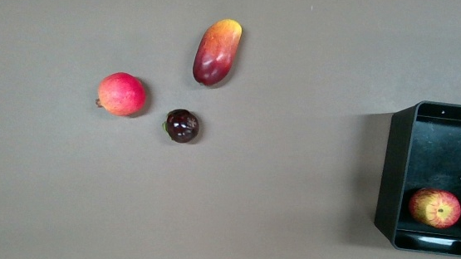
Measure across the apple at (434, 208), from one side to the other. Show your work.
True span ≈ 6.3 cm
Edge pixels: (429, 225), (441, 190)
Apparent span = √((441 − 429)² + (225 − 190)²) = 37 px
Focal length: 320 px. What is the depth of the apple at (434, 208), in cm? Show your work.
Depth = focal length × true span ÷ apparent span = 320 × 6.3 ÷ 37 = 54.5 cm
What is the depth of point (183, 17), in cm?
58.9
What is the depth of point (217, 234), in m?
0.64
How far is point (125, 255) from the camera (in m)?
0.65
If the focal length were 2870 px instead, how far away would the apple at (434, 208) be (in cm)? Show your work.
Depth = focal length × true span ÷ apparent span = 2870 × 6.3 ÷ 37 = 488.7 cm
